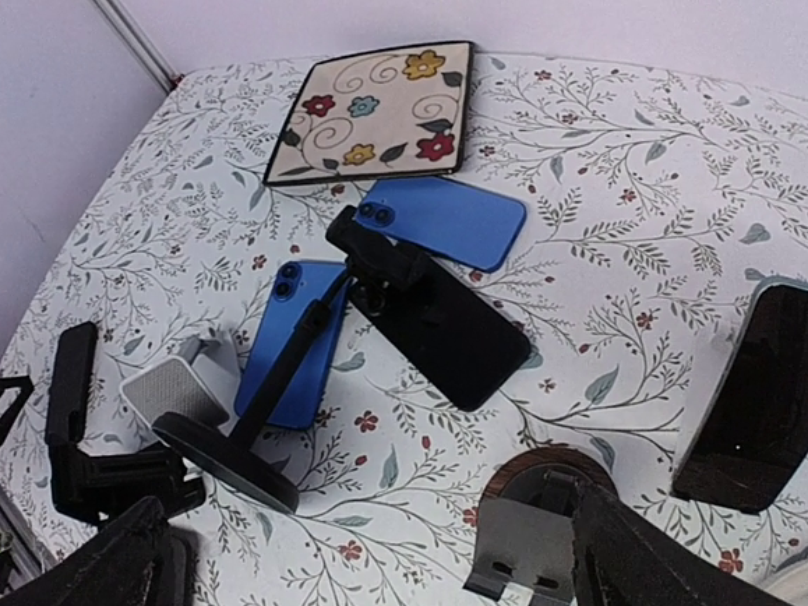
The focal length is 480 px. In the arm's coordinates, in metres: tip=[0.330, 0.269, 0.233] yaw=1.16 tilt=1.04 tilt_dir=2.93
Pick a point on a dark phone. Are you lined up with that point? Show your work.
Dark phone: pixel (441, 319)
Where the gripper would land if lowered vertically: (475, 535)
Gap right in the image ≈ -0.016 m
Gap up in the image ≈ 0.159 m
Image right, in the arm's axes = (cos(yaw), sin(yaw)) = (cos(1.16), sin(1.16)) = (0.399, 0.917)
Image up, in the arm's axes = (-sin(yaw), cos(yaw)) = (-0.917, 0.399)
Move = gap right × image right + gap up × image up = -0.016 × (0.399, 0.917) + 0.159 × (-0.917, 0.399) = (-0.152, 0.049) m
New position = tip + move = (0.330, 0.269) + (-0.152, 0.049) = (0.178, 0.318) m
Distance to move = √((-0.152)² + 0.049²) = 0.160 m
Lined up (within 0.02 m)? 0.160 ≥ 0.02, so no
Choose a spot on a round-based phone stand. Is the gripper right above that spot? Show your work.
Round-based phone stand: pixel (232, 460)
Where the gripper would land if lowered vertically: (475, 535)
Gap right in the image ≈ -0.127 m
Gap up in the image ≈ 0.045 m
Image right, in the arm's axes = (cos(yaw), sin(yaw)) = (cos(1.16), sin(1.16)) = (0.399, 0.917)
Image up, in the arm's axes = (-sin(yaw), cos(yaw)) = (-0.917, 0.399)
Move = gap right × image right + gap up × image up = -0.127 × (0.399, 0.917) + 0.045 × (-0.917, 0.399) = (-0.092, -0.099) m
New position = tip + move = (0.330, 0.269) + (-0.092, -0.099) = (0.238, 0.170) m
Distance to move = √((-0.092)² + (-0.099)²) = 0.135 m
Lined up (within 0.02 m)? 0.135 ≥ 0.02, so no
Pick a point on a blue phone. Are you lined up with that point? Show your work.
Blue phone: pixel (441, 222)
Where the gripper would land if lowered vertically: (475, 535)
Gap right in the image ≈ -0.005 m
Gap up in the image ≈ 0.247 m
Image right, in the arm's axes = (cos(yaw), sin(yaw)) = (cos(1.16), sin(1.16)) = (0.399, 0.917)
Image up, in the arm's axes = (-sin(yaw), cos(yaw)) = (-0.917, 0.399)
Move = gap right × image right + gap up × image up = -0.005 × (0.399, 0.917) + 0.247 × (-0.917, 0.399) = (-0.228, 0.094) m
New position = tip + move = (0.330, 0.269) + (-0.228, 0.094) = (0.102, 0.363) m
Distance to move = √((-0.228)² + 0.094²) = 0.247 m
Lined up (within 0.02 m)? 0.247 ≥ 0.02, so no
